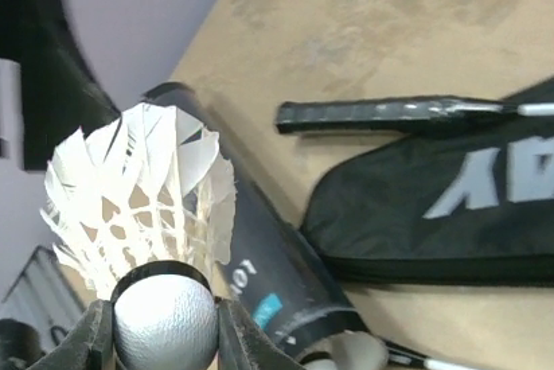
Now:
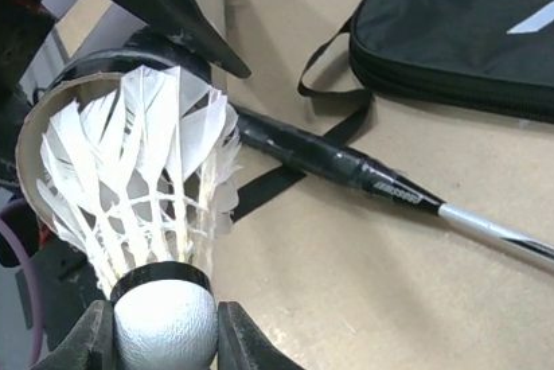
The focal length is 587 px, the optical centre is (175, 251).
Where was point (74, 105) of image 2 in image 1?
moved
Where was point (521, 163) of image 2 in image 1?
[473, 323]
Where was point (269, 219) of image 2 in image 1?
out of view
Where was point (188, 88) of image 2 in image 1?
moved
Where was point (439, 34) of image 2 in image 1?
[373, 228]
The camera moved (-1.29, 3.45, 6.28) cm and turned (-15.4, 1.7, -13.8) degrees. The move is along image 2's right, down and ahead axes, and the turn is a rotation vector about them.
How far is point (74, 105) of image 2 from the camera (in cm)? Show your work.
Same point in image 1: it moved, so can't triangulate
Depth ≈ 17.2 cm
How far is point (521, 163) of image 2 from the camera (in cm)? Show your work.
Same point in image 1: (473, 323)
Lens distortion: small
Corrected for the turn = (473, 323) rotated by (15.4, -1.7, 13.8) degrees = (442, 231)
Disparity in x = 442 - 521 = -79 px
Pixels from centre = 442 - 175 = 267 px
Depth = (focal length · move right - pixels from centre · move ahead) / disparity = (587 · (-1.29) - 267 · 6.28) / (-79) = (-757.23 - 1676.76) / (-79) = -2433.99 / (-79) = 30.8 cm
